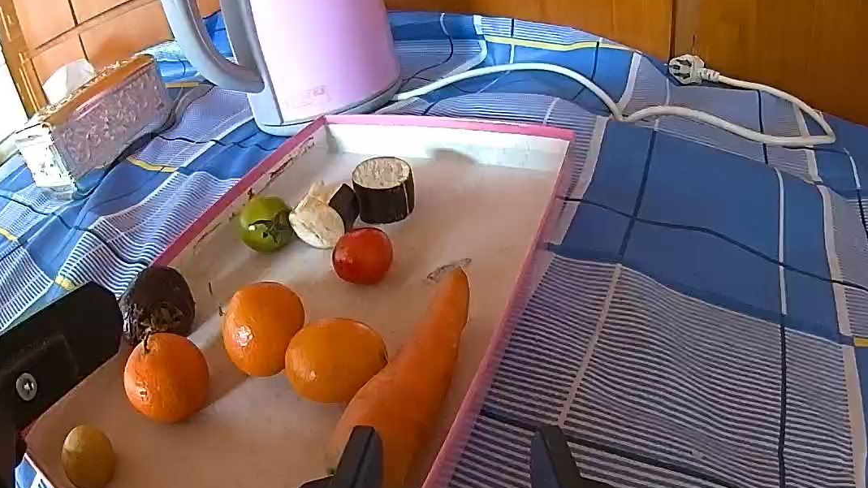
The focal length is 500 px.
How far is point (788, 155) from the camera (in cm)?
31.6
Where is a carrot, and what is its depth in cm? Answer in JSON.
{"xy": [414, 380], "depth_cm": 17.2}
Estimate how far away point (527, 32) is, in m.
0.46
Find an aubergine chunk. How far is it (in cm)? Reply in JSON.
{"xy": [383, 189], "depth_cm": 26.2}
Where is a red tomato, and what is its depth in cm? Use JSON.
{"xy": [361, 255], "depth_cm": 23.5}
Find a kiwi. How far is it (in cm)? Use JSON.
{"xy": [86, 458], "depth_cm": 16.0}
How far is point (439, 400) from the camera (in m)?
0.18
